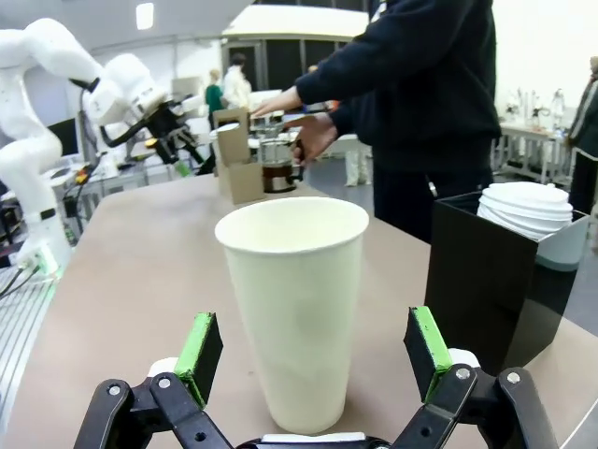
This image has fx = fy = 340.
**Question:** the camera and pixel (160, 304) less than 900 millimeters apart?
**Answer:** yes

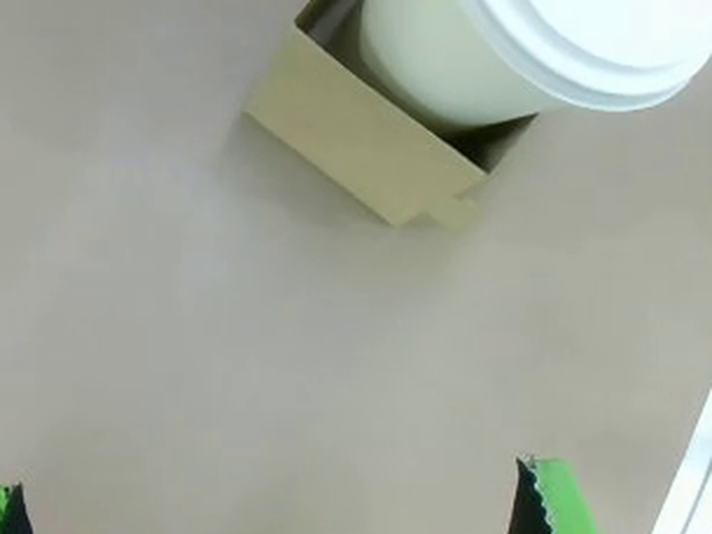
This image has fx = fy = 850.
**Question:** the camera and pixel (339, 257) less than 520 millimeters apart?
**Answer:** yes

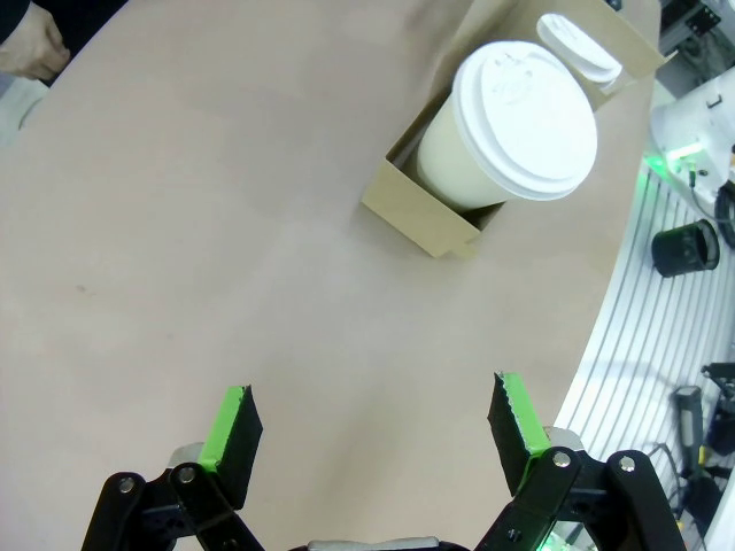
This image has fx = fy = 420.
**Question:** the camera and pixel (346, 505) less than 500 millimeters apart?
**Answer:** yes

